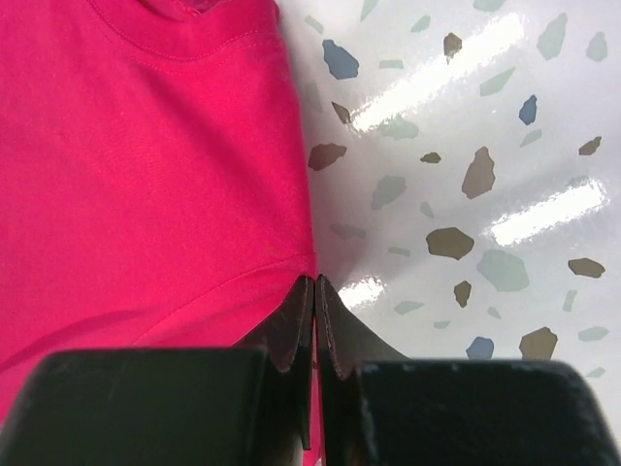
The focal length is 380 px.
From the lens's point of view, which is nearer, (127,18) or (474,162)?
(474,162)

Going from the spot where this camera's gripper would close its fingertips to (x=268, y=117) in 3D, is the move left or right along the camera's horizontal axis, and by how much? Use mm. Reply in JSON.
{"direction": "left", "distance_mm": 23}

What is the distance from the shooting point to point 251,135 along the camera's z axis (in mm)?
190

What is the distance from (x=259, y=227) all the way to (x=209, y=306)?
0.061 metres

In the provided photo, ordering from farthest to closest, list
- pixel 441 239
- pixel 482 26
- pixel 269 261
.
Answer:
pixel 269 261 → pixel 441 239 → pixel 482 26

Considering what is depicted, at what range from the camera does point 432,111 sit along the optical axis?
0.555 ft

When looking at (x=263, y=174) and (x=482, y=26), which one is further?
(x=263, y=174)

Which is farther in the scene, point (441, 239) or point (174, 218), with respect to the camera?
point (174, 218)

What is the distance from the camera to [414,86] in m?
0.169

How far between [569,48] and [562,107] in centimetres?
2.2

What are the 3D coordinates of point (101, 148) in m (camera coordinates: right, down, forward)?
(-0.131, -0.055, 0.228)

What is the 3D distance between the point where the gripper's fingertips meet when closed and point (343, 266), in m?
0.056

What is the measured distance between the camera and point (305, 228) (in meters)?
0.198

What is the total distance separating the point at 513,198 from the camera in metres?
0.167

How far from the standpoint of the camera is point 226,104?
0.629 ft

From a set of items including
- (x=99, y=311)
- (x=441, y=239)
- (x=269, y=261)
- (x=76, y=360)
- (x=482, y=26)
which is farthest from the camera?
(x=99, y=311)

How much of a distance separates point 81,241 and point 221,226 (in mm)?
109

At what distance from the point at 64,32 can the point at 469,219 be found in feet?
0.794

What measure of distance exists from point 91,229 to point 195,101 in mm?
116

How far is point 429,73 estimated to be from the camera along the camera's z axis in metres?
0.165

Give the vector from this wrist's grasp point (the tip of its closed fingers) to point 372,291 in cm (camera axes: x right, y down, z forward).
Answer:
(3.0, 1.0, 5.2)

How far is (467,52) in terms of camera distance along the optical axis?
0.159m

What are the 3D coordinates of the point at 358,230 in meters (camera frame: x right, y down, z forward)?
(0.020, -0.004, 0.195)

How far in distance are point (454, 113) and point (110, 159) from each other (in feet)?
0.640

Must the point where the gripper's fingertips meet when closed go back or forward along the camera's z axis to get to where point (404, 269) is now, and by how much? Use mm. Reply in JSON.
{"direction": "forward", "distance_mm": 43}

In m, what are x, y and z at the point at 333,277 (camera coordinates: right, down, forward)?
(0.008, 0.021, 0.207)

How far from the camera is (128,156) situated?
8.77 inches
